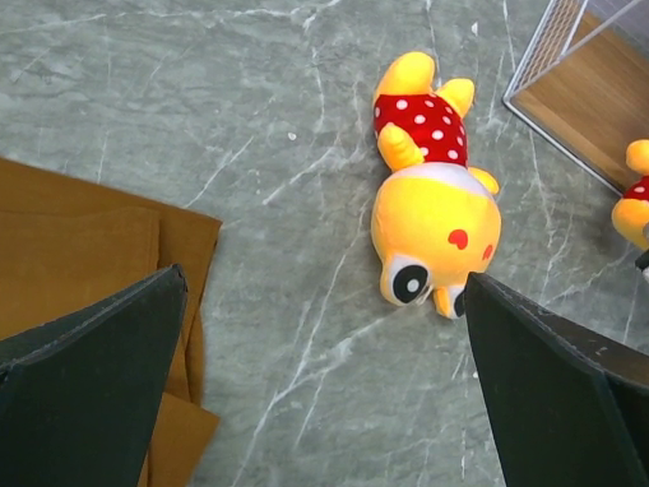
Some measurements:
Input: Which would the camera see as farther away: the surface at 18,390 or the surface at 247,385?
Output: The surface at 247,385
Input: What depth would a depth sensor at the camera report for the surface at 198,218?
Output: About 35.7 cm
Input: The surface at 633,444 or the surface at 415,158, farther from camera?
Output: The surface at 415,158
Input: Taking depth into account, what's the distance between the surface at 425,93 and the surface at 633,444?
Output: About 37.3 cm
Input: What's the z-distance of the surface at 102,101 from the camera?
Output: About 37.9 cm
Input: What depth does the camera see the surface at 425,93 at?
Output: About 40.1 cm
